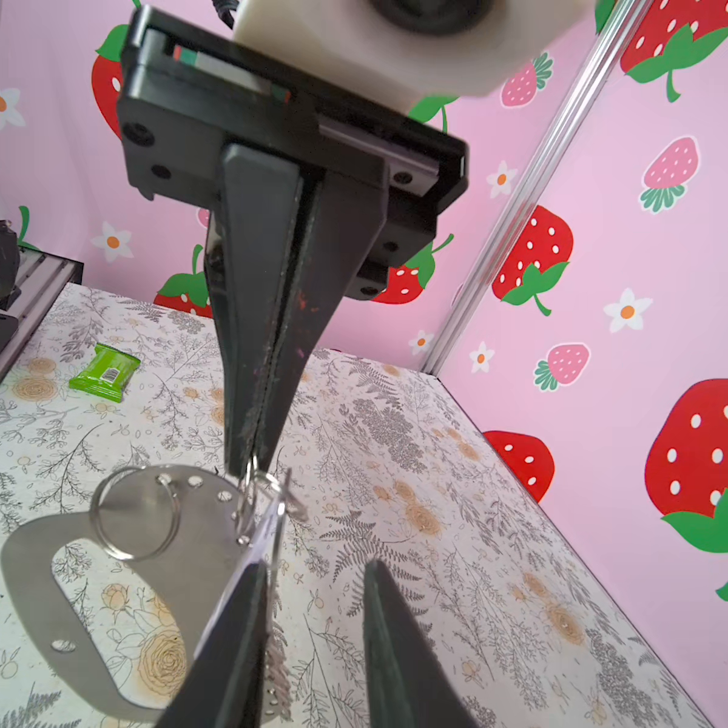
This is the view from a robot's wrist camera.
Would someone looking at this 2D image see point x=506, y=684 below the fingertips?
yes
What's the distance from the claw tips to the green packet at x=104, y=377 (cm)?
approx 43.1 cm
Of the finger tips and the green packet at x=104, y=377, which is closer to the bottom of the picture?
the finger tips
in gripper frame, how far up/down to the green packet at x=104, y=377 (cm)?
down by 13.9 cm
